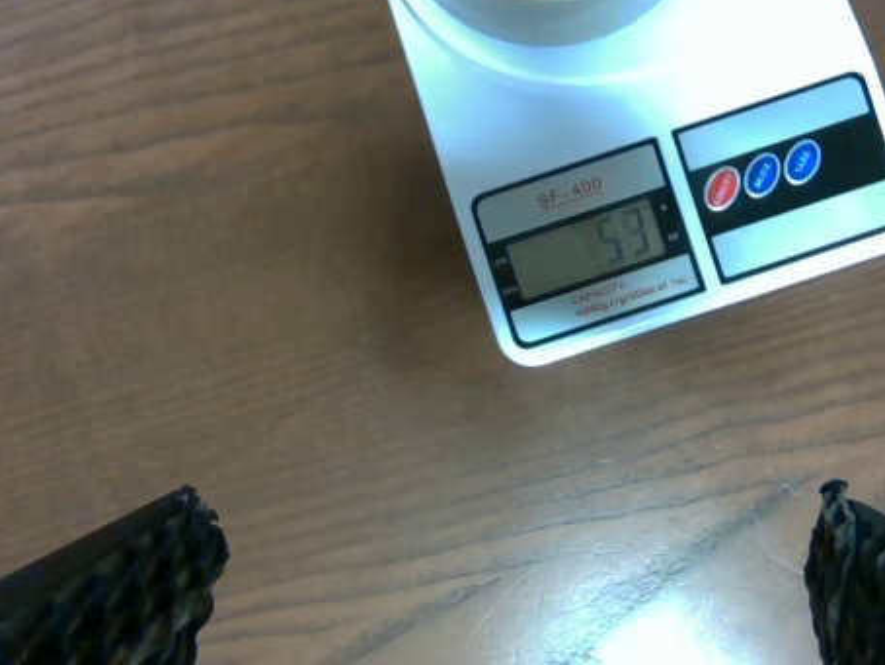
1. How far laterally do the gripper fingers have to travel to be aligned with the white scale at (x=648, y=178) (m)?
It comes to 0.045 metres to the right.
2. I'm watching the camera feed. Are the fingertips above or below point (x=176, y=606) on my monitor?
In the photo, the fingertips are above point (x=176, y=606).
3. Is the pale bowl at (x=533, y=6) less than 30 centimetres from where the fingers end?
yes
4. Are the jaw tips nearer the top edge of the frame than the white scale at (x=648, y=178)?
No.
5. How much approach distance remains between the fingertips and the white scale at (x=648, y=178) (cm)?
Roughly 14.4 centimetres.
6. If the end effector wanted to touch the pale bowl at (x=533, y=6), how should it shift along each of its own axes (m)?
It's 0.005 metres to the right, 0.072 metres up and 0.122 metres forward in the gripper's frame.
